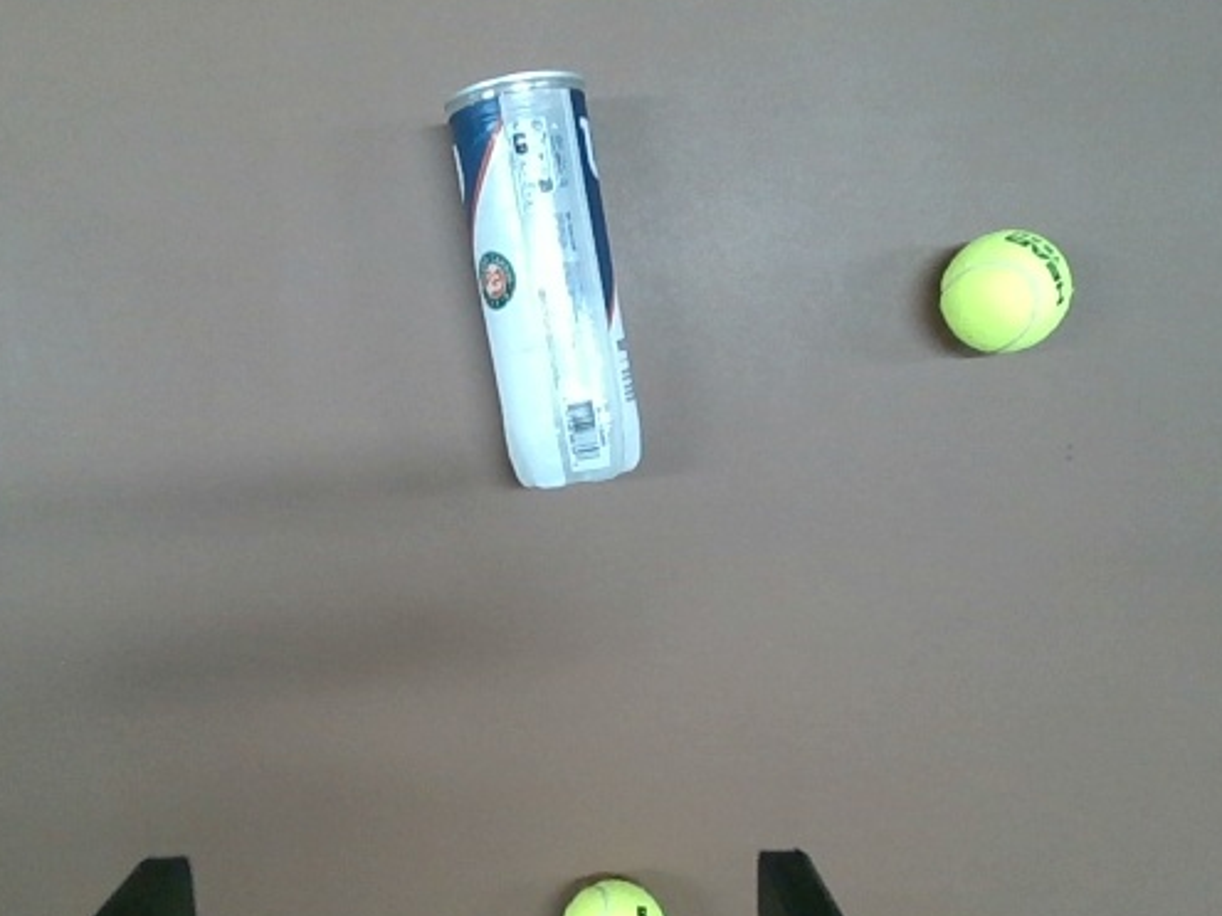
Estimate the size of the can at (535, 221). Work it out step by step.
Real span ≈ 20.6 cm
Endpoints: (511, 75), (579, 479)
Apparent span = √((579 - 511)² + (479 - 75)²) = 410 px
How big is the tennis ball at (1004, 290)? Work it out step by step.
Real span ≈ 6.5 cm
Endpoints: (963, 248), (1048, 334)
Apparent span = √((1048 - 963)² + (334 - 248)²) = 121 px
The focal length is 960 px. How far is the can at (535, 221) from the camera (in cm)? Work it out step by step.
Depth = focal length · real span / apparent span = 960 · 20.6 / 410 = 48.2 cm
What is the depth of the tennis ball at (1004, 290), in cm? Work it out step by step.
Depth = focal length · real span / apparent span = 960 · 6.5 / 121 = 51.6 cm
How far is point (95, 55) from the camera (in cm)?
53.6
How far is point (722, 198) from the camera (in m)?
0.551
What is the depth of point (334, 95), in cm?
54.0
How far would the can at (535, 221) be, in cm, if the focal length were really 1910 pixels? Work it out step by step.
Depth = focal length · real span / apparent span = 1910 · 20.6 / 410 = 96.0 cm
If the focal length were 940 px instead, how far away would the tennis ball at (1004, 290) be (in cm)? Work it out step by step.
Depth = focal length · real span / apparent span = 940 · 6.5 / 121 = 50.5 cm
